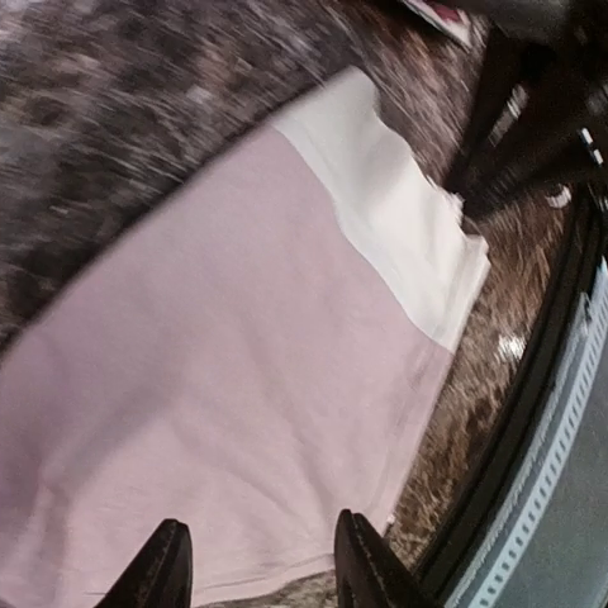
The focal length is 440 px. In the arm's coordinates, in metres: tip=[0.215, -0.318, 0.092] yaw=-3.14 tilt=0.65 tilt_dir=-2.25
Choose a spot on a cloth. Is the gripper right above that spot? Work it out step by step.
Cloth: at (234, 379)
Spot straight below the gripper: (176, 456)
Gap right in the picture ≈ 0.025 m
Gap up in the picture ≈ 0.030 m
Picture right, in the arm's axes = (cos(yaw), sin(yaw)) = (cos(-3.14), sin(-3.14)) = (-1.000, -0.002)
Picture up, in the arm's axes = (-sin(yaw), cos(yaw)) = (0.002, -1.000)
Move = gap right × picture right + gap up × picture up = 0.025 × (-1.000, -0.002) + 0.030 × (0.002, -1.000) = (-0.025, -0.030) m
New position = tip + move = (0.215, -0.318) + (-0.025, -0.030) = (0.190, -0.348) m
Distance to move = √((-0.025)² + (-0.030)²) = 0.039 m
Lined up (within 0.02 m)? 0.039 ≥ 0.02, so no
